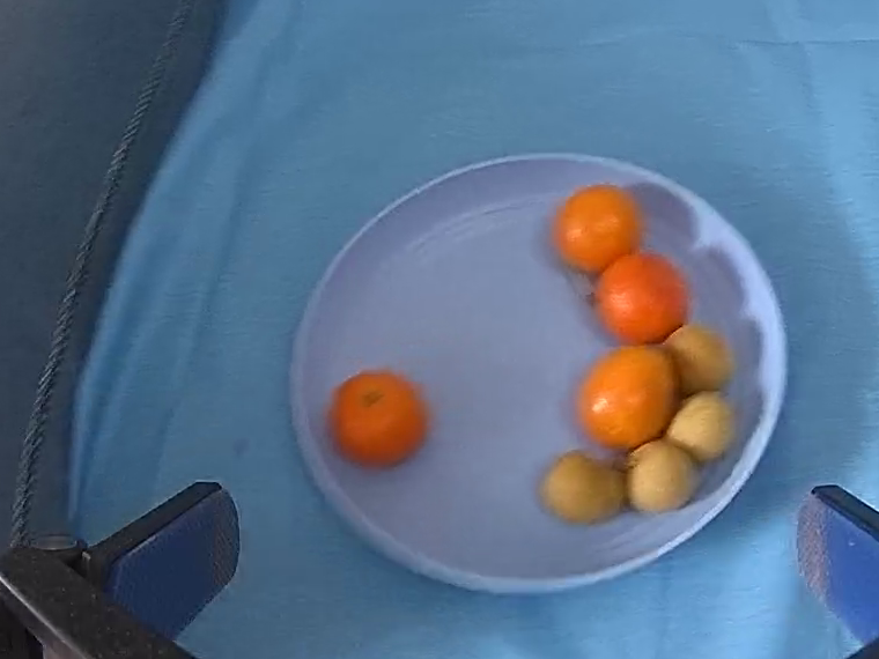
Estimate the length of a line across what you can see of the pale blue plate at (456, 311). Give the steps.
Real size ≈ 19.7 cm
Edges: (294, 424), (783, 322)
Apparent size = √((783 - 294)² + (424 - 322)²) = 500 px
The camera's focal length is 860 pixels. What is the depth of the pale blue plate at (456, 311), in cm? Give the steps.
Distance from the camera = focal length · real size / apparent size = 860 · 19.7 / 500 = 33.9 cm
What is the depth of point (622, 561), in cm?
29.0
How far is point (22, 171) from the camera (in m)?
0.335
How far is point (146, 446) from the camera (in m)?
0.355
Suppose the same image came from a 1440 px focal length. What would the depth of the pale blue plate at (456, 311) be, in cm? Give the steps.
Distance from the camera = focal length · real size / apparent size = 1440 · 19.7 / 500 = 56.7 cm
